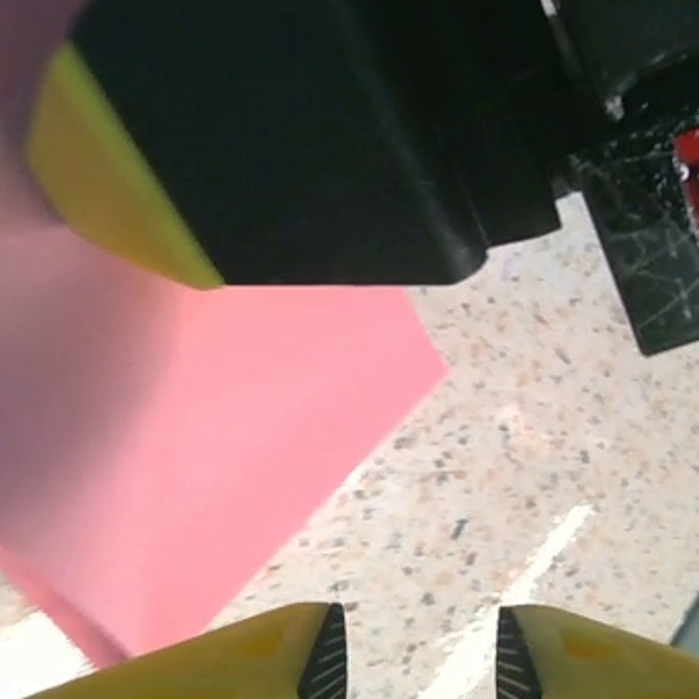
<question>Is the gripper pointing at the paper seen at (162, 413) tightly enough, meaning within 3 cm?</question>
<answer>nope</answer>
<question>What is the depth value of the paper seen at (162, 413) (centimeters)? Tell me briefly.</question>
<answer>I'd say 14.4 cm.</answer>
